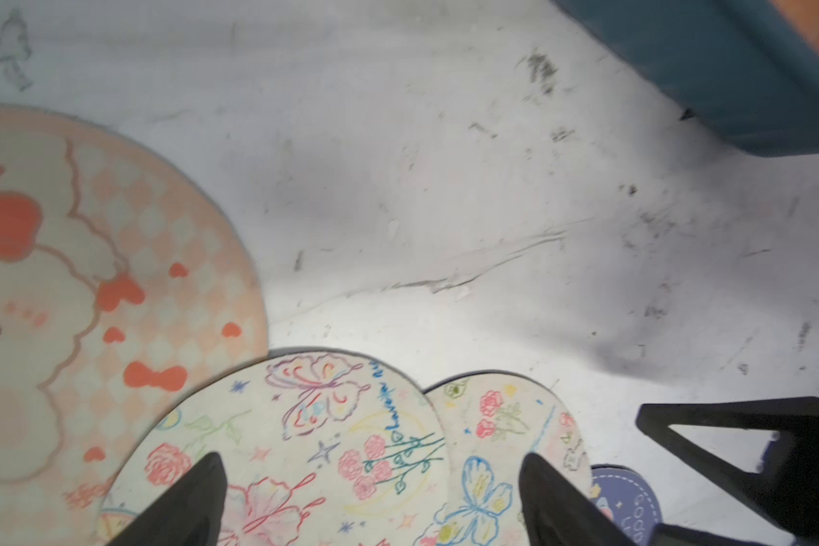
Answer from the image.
fingertip-to-blue-rimmed coaster seen at (622, 493) distance (cm): 26.3
fingertip-to-orange coaster seen at (92, 299) distance (cm): 13.7
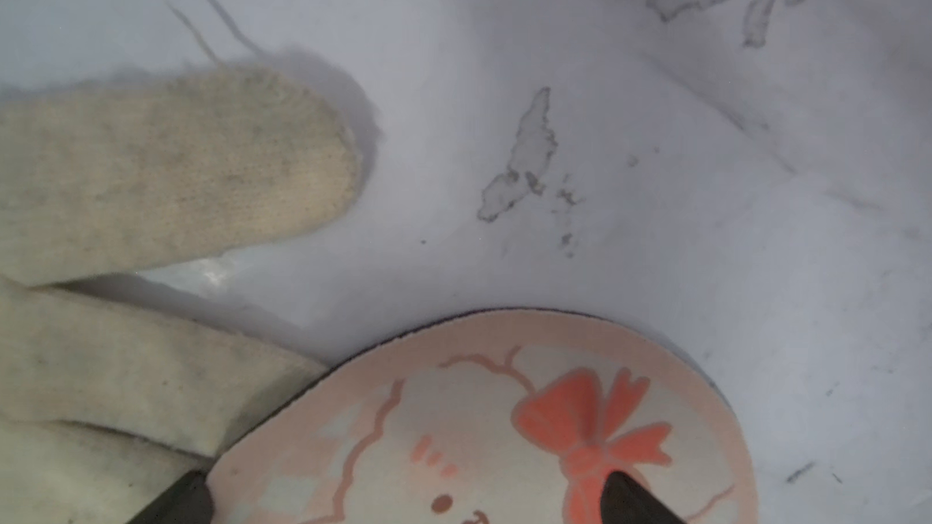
fingertip-to-pink bunny coaster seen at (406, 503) distance (cm): 0.7
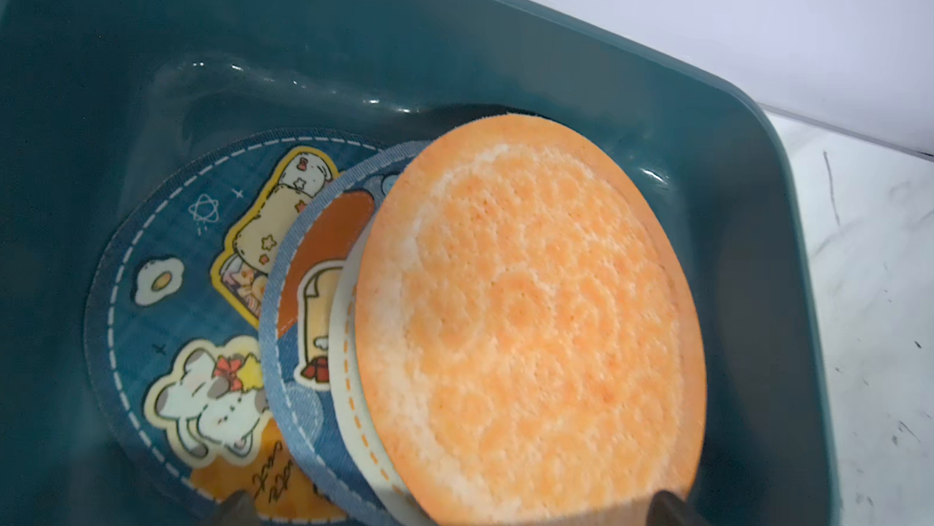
fingertip-to-blue-rimmed coaster seen at (170, 341) distance (cm): 14.2
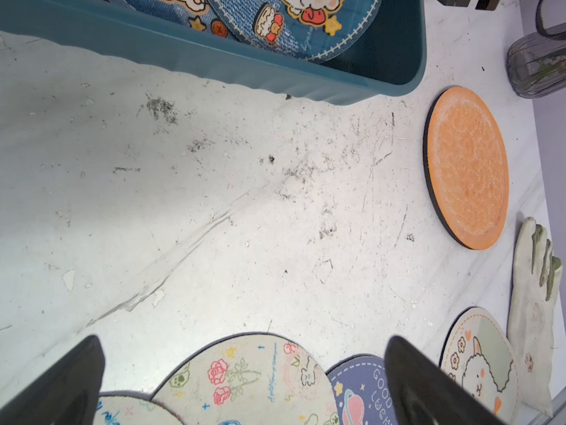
fingertip-to-rose-printed coaster seen at (250, 393) distance (cm): 14.9
